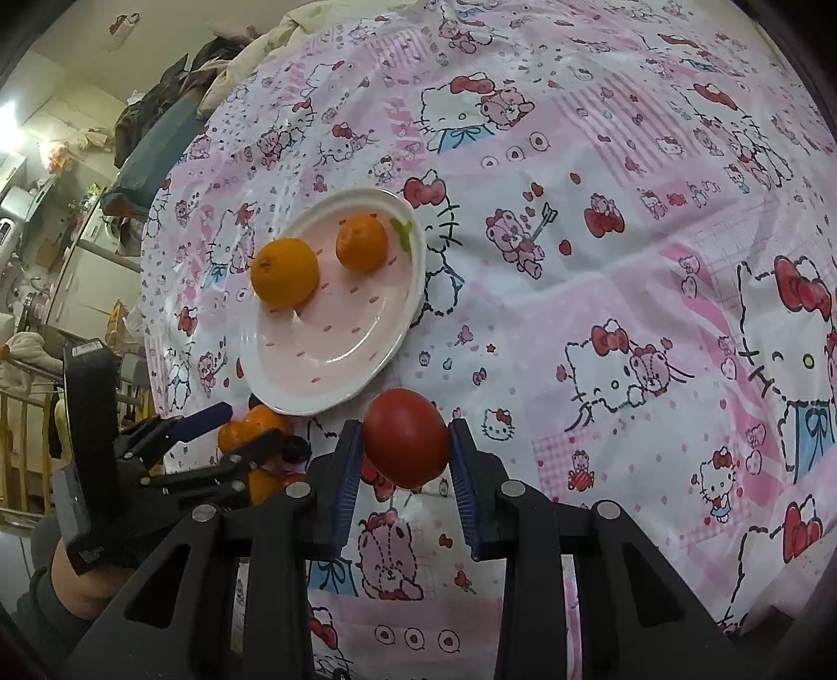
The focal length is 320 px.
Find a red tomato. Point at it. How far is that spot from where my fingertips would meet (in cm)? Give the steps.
Where the fingertips would meet: pixel (408, 437), depth ~ 12.9 cm
Red tomato: pixel (405, 433), depth ~ 10.6 cm
Ahead = object depth - fingertip depth = 10.6 - 12.9 = -2.3 cm
Right of the fingertips ~ -0.1 cm
Down from the fingertips ~ -0.8 cm
Straight-line distance = sqrt(ahead**2 + right**2 + down**2) = sqrt((-2.3)**2 + (-0.1)**2 + (-0.8)**2) = 2.4 cm
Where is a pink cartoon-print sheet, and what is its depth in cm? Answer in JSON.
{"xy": [614, 176], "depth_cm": 16.5}
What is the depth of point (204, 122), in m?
0.568
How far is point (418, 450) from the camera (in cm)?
10.4
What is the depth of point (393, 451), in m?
0.106
